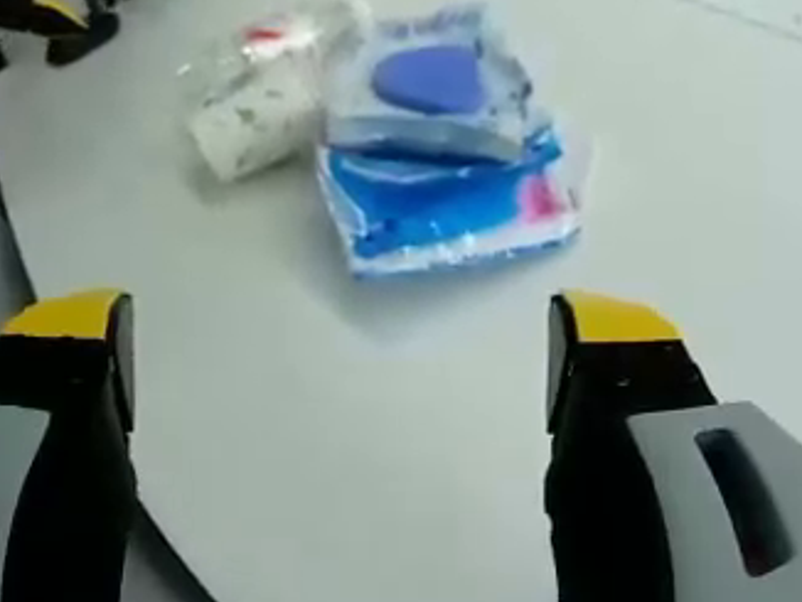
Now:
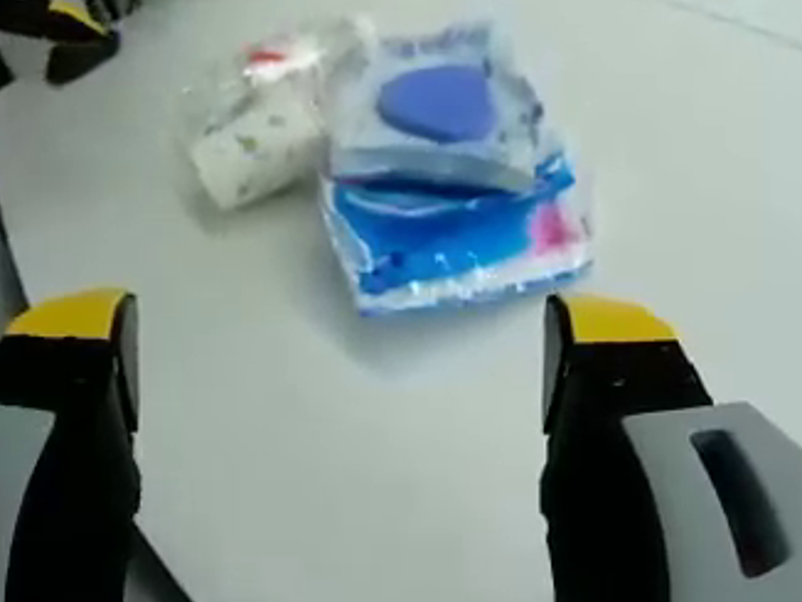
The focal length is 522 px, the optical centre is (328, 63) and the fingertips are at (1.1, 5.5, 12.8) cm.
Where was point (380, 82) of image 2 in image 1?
[374, 60]
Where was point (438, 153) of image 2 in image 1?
[431, 122]
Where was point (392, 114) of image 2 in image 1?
[386, 90]
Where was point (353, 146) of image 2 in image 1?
[349, 116]
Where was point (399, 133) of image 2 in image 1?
[393, 107]
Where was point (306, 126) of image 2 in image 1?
[302, 99]
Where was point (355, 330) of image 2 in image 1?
[349, 294]
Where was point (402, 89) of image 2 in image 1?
[395, 67]
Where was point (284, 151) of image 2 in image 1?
[281, 122]
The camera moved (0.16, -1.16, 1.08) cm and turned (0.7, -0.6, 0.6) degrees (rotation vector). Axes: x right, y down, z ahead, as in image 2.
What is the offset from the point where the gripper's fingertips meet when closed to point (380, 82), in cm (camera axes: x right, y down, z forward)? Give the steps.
Match in image 1: (374, 60)
Lens distortion: small
With the camera's turn undone = (374, 60) rotated by (-0.7, 0.6, -0.6) degrees = (380, 66)
Parallax in y = 66 − 82 = -16 px
Pixels from centre = 66 − 63 = 3 px
Depth = (focal length × move down − pixels from centre × move ahead) / parallax = (522 × (-1.16) − 3 × 1.08) / (-16) = (-605.52 − 3.24) / (-16) = -608.76 / (-16) = 38.0 cm
Right of the camera = (x − centre x) × depth / focal length = (380 − 328) × 38.0 / 522 = 3.8 cm
Down from the camera = (y − centre y) × depth / focal length = (82 − 63) × 38.0 / 522 = 1.4 cm
Offset = (right, down, depth) − fingertips = (3.8, 1.4, 38.0) − (1.1, 5.5, 12.8) = (2.7, -4.1, 25.2) cm
Would the fingertips close on that exact spot? no
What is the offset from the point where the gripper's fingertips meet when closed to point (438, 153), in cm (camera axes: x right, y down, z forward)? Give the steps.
Match in image 1: (431, 122)
Lens distortion: small
With the camera's turn undone = (431, 122) rotated by (-0.7, 0.6, -0.6) degrees = (437, 127)
Parallax in y = 127 − 153 = -26 px
Pixels from centre = 127 − 63 = 64 px
Depth = (focal length × move down − pixels from centre × move ahead) / parallax = (522 × (-1.16) − 64 × 1.08) / (-26) = (-605.52 − 69.12) / (-26) = -674.64 / (-26) = 25.9 cm
Right of the camera ≈ 5.6 cm
Down from the camera ≈ 4.6 cm
Offset = (right, down, depth) − fingertips = (5.6, 4.6, 25.9) − (1.1, 5.5, 12.8) = (4.5, -0.9, 13.1) cm
Would the fingertips close on that exact spot? no
